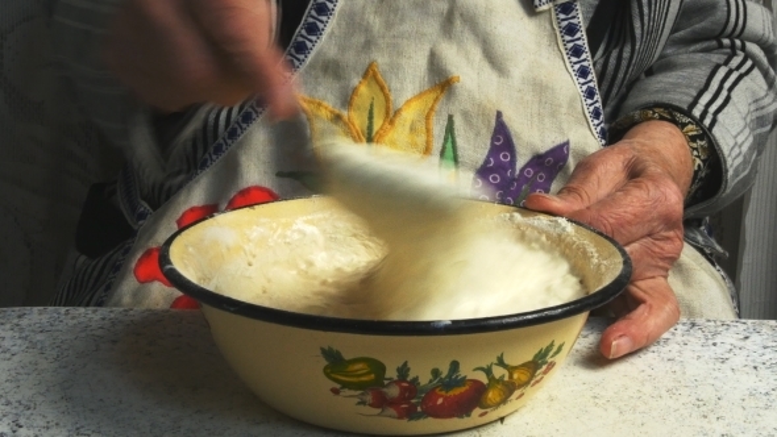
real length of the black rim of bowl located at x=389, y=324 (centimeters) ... 26
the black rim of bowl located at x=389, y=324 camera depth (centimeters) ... 73
